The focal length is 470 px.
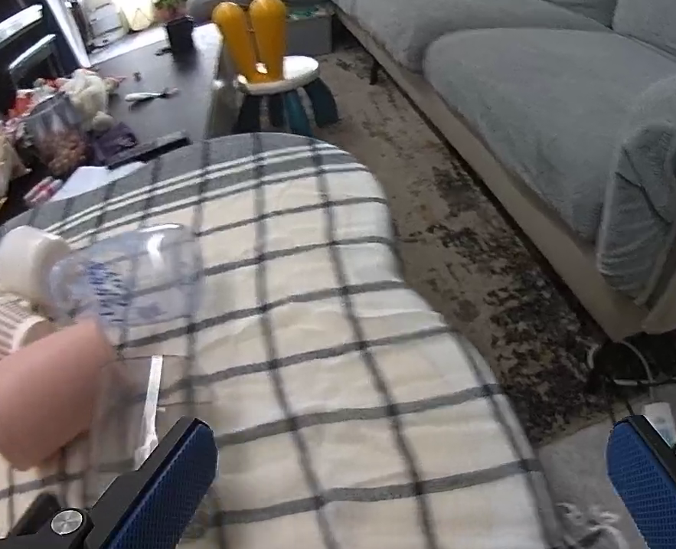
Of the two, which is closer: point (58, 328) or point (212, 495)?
point (212, 495)

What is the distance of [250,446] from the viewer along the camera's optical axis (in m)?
0.26

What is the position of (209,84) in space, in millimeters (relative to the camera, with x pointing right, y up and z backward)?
(-297, 418, -967)

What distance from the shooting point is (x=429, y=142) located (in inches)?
54.90

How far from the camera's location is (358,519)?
0.22m

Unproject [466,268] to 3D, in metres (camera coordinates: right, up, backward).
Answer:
(0.277, 0.014, -0.995)

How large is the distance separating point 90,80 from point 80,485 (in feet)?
3.20

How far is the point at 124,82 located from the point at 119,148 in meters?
0.51

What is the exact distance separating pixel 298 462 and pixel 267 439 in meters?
0.03

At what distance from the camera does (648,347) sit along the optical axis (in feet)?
2.46

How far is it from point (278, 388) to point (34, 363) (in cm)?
16.1

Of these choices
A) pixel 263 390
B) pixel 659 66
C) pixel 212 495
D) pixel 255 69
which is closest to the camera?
pixel 212 495

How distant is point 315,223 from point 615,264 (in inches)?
14.99

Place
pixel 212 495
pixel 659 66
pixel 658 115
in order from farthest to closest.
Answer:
pixel 659 66 > pixel 658 115 > pixel 212 495

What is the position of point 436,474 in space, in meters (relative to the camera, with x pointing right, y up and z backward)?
(0.050, -0.107, -0.232)

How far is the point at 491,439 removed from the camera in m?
0.24

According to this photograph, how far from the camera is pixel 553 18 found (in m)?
1.08

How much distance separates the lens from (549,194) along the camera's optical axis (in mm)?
655

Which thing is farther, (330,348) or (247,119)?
(247,119)

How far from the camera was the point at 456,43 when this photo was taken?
0.93 metres

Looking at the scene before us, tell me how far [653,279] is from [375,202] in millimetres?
366

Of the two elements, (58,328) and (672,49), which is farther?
(672,49)

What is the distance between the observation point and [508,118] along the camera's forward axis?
2.351 feet
